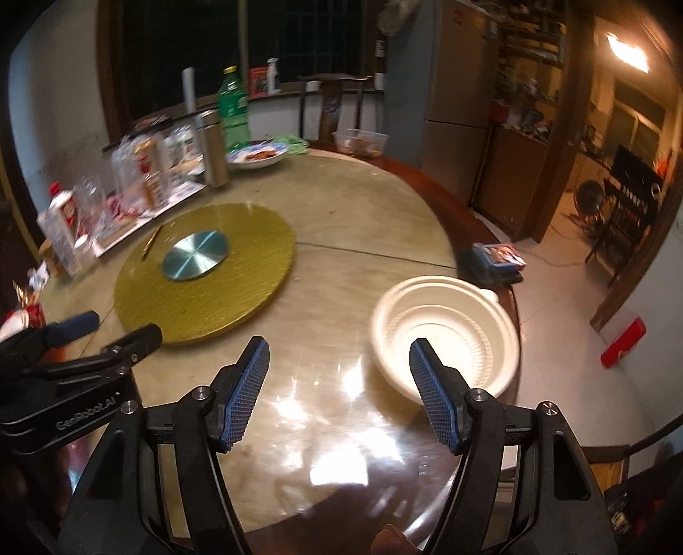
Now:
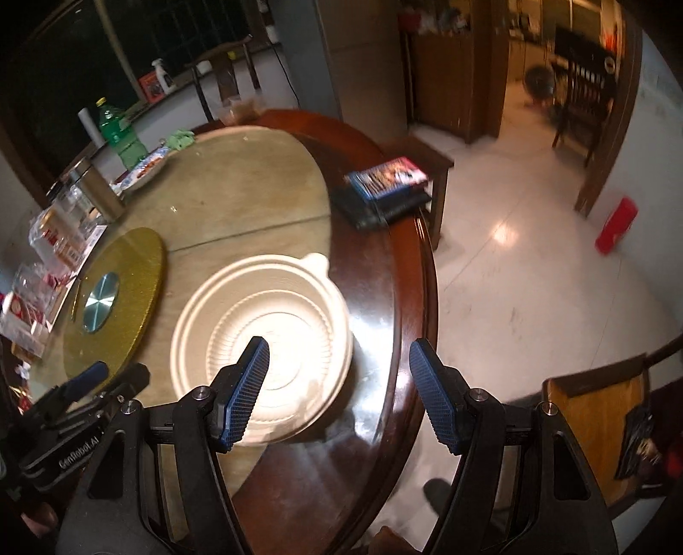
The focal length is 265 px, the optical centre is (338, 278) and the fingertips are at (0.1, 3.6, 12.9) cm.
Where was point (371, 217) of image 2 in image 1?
[489, 280]
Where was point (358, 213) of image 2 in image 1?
[481, 274]
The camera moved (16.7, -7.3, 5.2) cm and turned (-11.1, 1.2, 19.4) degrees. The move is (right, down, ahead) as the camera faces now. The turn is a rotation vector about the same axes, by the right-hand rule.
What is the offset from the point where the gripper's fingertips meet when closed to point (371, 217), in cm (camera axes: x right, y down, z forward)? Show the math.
In image 1: (489, 280)
Lens distortion: too large to triangulate
Estimated depth ≈ 30.7 cm
Right of the camera ≈ 4.0 cm
Down from the camera ≈ -7.2 cm
From the fingertips = (right, down, depth) - fingertips = (4.0, -7.2, 30.7) - (0.1, 3.6, 12.9) = (3.9, -10.8, 17.8) cm
Between the fingers? no
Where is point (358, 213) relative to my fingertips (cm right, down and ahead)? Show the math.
In image 1: (481, 274)
Lens distortion: too large to triangulate
Estimated depth ≈ 31.5 cm
Right of the camera ≈ 2.5 cm
Down from the camera ≈ -8.0 cm
From the fingertips = (right, down, depth) - fingertips = (2.5, -8.0, 31.5) - (0.1, 3.6, 12.9) = (2.4, -11.6, 18.6) cm
Between the fingers? no
